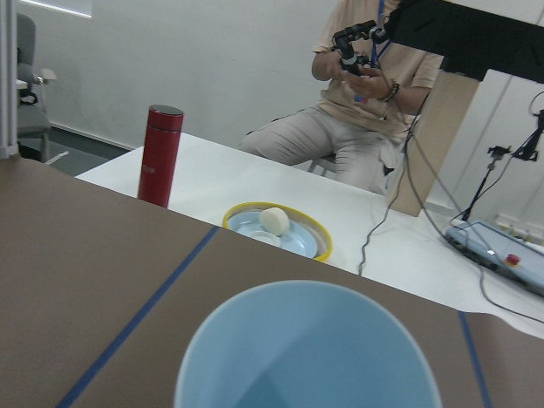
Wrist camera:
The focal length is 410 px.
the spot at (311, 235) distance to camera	0.803m
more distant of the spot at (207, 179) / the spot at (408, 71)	the spot at (408, 71)
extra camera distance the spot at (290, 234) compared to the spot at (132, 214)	0.194m
